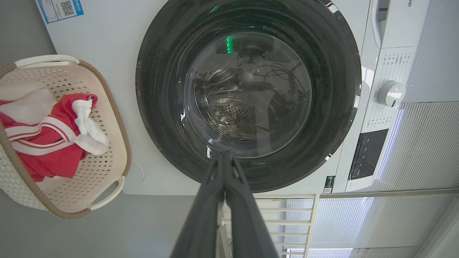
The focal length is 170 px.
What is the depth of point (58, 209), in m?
0.287
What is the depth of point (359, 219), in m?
1.408
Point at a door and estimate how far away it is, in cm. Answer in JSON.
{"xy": [161, 89], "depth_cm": 36.6}
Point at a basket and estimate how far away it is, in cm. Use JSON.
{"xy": [107, 92], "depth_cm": 40.0}
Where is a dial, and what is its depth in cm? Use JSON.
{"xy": [392, 94], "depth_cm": 34.6}
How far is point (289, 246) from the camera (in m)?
1.606
